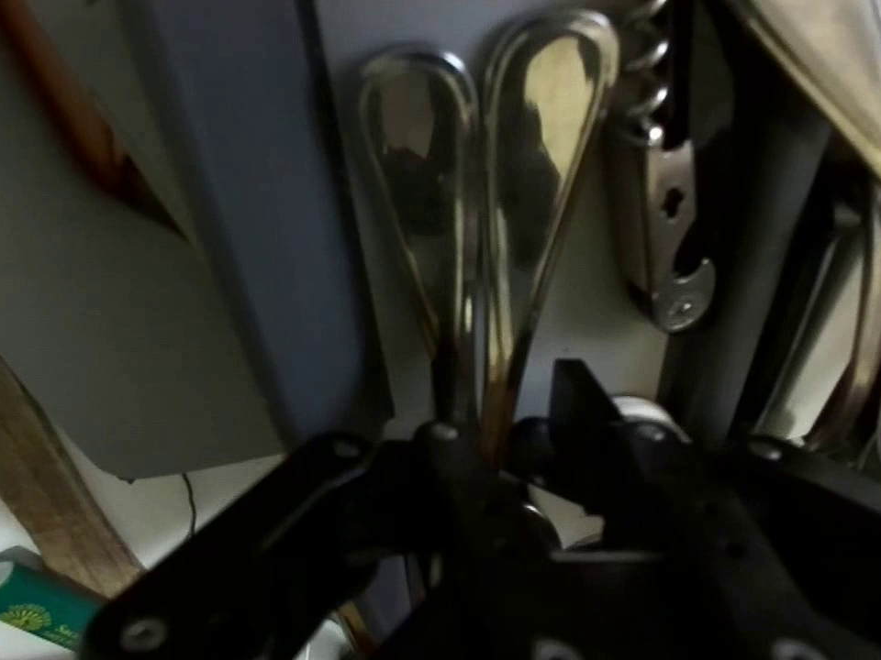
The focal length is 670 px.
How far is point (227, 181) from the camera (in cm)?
9.9
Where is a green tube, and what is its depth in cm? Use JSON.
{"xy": [23, 597], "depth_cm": 22.3}
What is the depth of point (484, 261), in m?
0.151
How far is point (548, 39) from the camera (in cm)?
12.1
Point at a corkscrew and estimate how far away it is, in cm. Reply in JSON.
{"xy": [651, 154], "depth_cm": 13.5}
